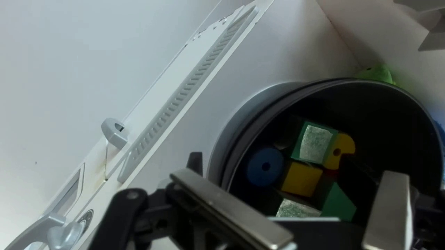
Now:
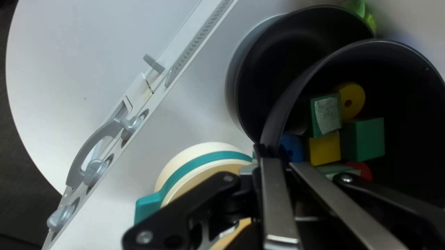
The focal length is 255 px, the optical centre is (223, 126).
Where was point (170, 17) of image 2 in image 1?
[145, 70]
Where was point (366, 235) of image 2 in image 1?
on the gripper
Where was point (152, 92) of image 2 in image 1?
[105, 178]
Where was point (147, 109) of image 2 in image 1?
[91, 211]
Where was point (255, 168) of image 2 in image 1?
on the gripper
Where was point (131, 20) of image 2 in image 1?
[98, 73]
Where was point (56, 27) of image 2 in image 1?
[3, 81]
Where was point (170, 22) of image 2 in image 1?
[144, 75]
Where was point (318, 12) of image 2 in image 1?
[342, 84]
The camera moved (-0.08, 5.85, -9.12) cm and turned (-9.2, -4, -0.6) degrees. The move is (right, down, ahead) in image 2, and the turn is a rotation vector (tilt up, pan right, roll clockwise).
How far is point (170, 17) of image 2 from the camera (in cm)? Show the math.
In image 1: (145, 70)
Lens distortion: small
Without the rotation = (145, 70) rotated by (9.2, 4, 0.6) degrees = (162, 26)
Parallax in y = 26 − 17 = 9 px, too small to triangulate
Estimated depth ≈ 63.9 cm
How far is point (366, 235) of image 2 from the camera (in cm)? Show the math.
In image 1: it moves with the camera, so can't triangulate
Estimated depth ≈ 7.6 cm
